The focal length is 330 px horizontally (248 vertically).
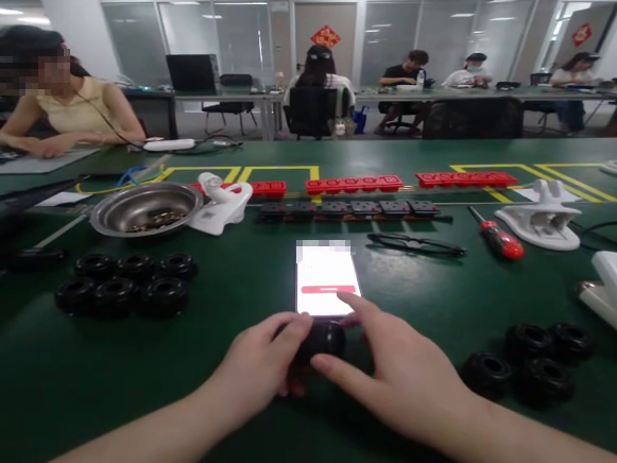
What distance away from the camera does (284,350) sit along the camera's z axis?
269 mm

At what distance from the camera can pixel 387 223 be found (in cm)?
57.5

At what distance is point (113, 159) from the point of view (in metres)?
1.032

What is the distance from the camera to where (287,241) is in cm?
53.0

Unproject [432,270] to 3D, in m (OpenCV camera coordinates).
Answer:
(0.167, 0.066, 0.462)

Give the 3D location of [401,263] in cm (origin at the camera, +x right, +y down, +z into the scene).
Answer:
(13.1, 5.6, 47.8)

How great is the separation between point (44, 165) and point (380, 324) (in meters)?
1.059

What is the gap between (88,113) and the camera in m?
1.172

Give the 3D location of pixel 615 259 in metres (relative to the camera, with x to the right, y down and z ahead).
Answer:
(0.351, 0.040, 0.389)

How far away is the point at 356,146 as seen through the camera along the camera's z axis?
13.542 feet

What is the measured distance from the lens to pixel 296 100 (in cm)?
232.3

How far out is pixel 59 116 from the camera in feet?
3.902

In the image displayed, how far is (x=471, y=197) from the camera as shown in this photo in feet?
2.289
